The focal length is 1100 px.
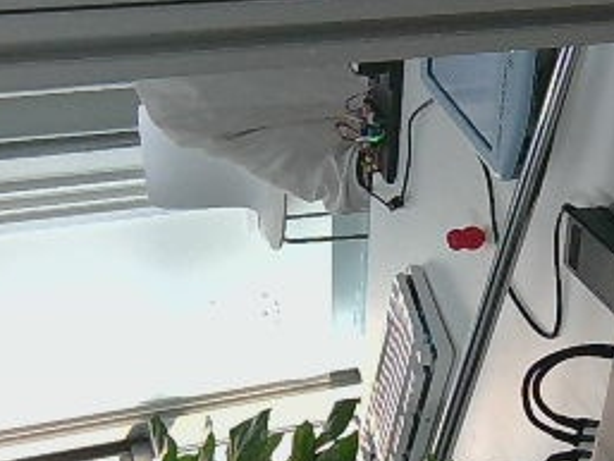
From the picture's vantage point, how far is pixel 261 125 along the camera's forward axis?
162.9 cm

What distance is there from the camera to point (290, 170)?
5.437 ft

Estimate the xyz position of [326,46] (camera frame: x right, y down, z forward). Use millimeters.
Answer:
(8, -74, 463)

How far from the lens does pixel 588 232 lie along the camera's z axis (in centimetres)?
76.0

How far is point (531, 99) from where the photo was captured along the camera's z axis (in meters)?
0.825

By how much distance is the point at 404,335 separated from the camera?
1.180m

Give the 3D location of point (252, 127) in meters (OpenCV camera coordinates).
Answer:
(-0.076, -0.145, 1.627)

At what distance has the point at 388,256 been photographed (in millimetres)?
1302

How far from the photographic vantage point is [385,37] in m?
0.469

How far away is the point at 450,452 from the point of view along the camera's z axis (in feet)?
3.120

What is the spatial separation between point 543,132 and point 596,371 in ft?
0.557

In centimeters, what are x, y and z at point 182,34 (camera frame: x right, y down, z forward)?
(-4.7, -7.5, 44.8)

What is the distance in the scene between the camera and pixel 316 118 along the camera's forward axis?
162.9 centimetres
